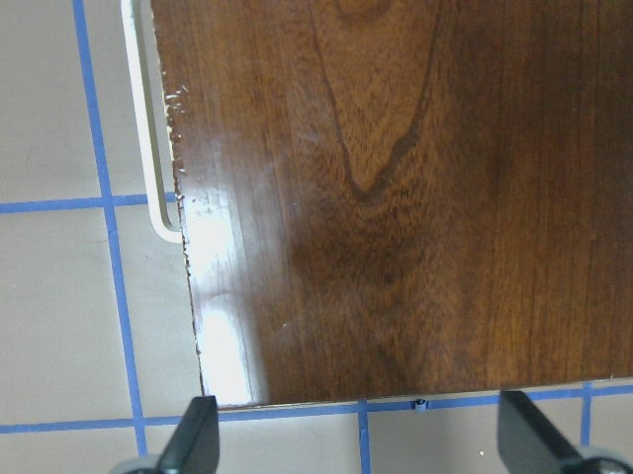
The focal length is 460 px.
I need to know if point (137, 360) is closer than 20 cm to the camera. Return a boolean.
False
How far does the camera sit from point (274, 328)? In cm, please. Roughly is fine. Digits only.
25
Please report the distance between the lens and point (277, 312). In cm, please. Roughly is fine. Digits only.
25
How far apart, point to point, are point (274, 328) and point (122, 142)? In cm, please. Roughly is fine. Digits only.
29
Need to know if point (273, 436) is further from the camera than point (273, 151). Return a boolean.
True
